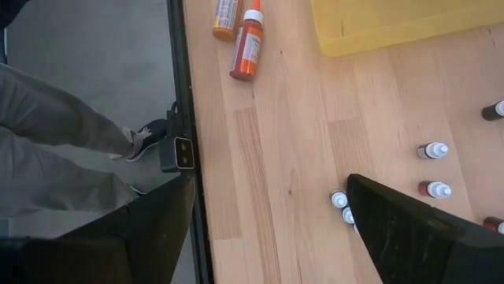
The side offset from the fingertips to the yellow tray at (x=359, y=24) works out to 5 in to the right.
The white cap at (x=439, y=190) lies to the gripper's right.
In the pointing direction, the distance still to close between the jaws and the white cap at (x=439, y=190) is 5 in.
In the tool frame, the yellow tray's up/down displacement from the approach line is 3 in up.
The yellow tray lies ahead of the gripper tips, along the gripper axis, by 11 in.
